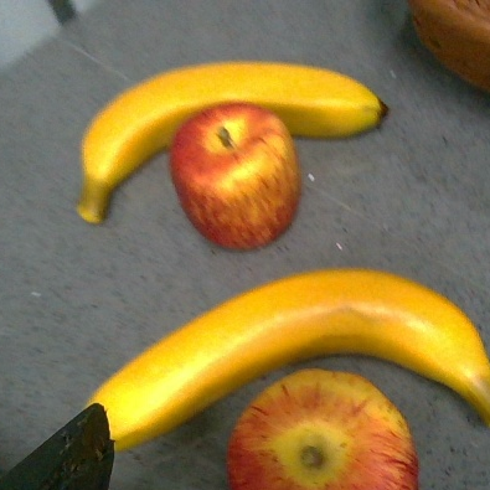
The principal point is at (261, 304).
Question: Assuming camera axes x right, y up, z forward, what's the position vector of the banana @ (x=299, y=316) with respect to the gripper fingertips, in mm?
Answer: (8, 16, 118)

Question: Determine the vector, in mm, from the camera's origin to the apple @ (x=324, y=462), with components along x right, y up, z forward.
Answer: (21, -54, 169)

